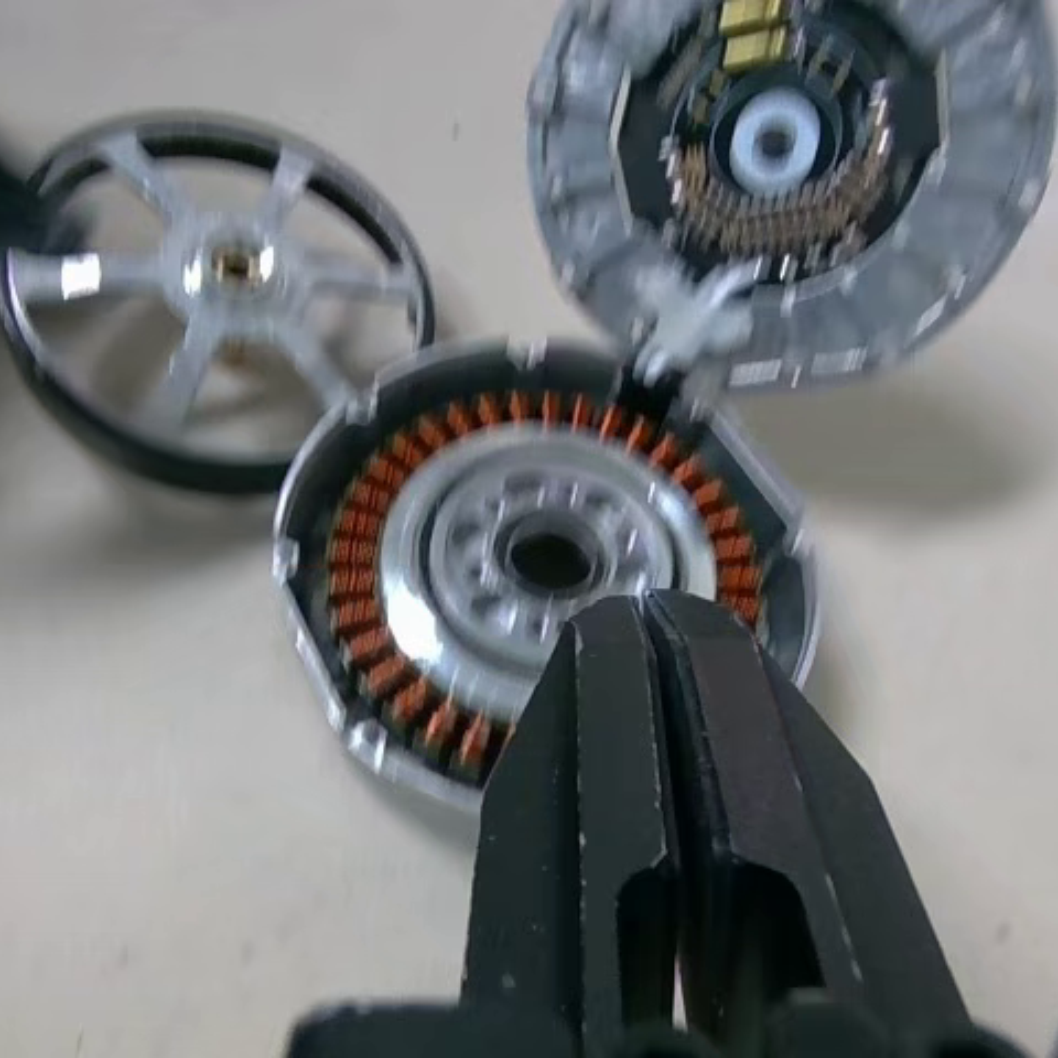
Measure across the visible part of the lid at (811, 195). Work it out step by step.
Physical size ≈ 9.2 cm
Endpoints: (534, 195), (1041, 195)
Size in the image = 1041 - 534 = 507 px
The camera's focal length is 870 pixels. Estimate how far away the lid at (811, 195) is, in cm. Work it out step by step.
Depth = focal length * physical size / size in the image = 870 * 9.2 / 507 = 15.8 cm
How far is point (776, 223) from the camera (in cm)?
16.5
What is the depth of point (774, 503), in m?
0.165
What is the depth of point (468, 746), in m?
0.136
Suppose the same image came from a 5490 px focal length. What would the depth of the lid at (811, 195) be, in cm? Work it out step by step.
Depth = focal length * physical size / size in the image = 5490 * 9.2 / 507 = 99.6 cm
